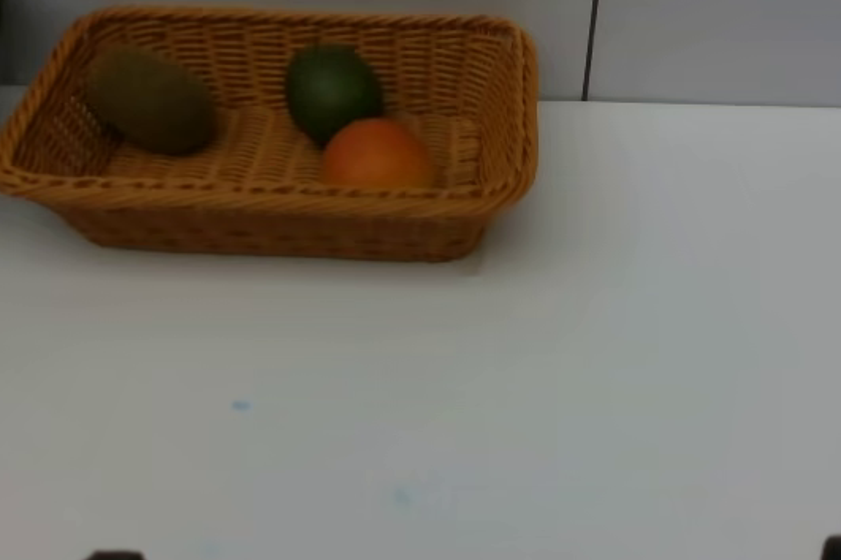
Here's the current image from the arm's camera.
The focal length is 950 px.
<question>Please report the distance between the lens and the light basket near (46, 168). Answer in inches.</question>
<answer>Roughly 21 in.</answer>
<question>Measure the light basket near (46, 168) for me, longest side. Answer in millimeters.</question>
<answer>Roughly 297 mm.</answer>
